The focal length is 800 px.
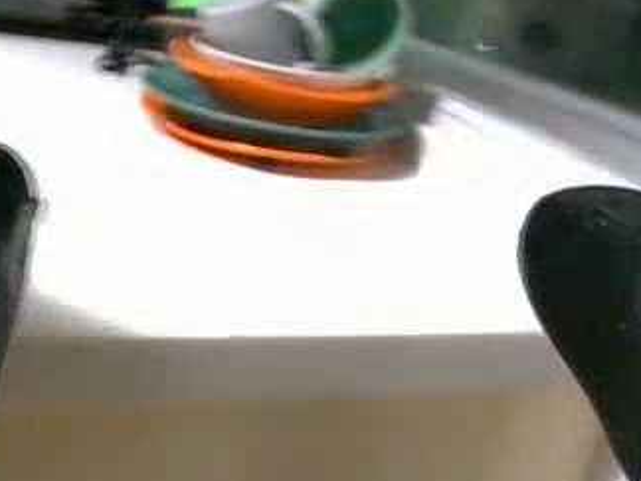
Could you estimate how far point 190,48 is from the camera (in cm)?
58.6

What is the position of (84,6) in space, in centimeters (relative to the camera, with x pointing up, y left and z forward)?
(24.6, 25.0, 80.2)

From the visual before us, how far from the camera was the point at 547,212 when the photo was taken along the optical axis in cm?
10.3

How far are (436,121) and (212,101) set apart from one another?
0.770 ft

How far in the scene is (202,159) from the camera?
0.539 metres

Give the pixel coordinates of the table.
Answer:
(250, 288)

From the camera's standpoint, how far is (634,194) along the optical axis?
9.6 centimetres

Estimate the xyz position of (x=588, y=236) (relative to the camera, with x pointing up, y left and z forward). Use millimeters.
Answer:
(1, -29, 92)

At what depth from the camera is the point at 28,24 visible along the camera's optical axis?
2.480ft

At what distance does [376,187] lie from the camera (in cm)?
54.2

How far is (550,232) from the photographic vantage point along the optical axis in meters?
0.100

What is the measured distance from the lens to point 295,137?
0.561 metres
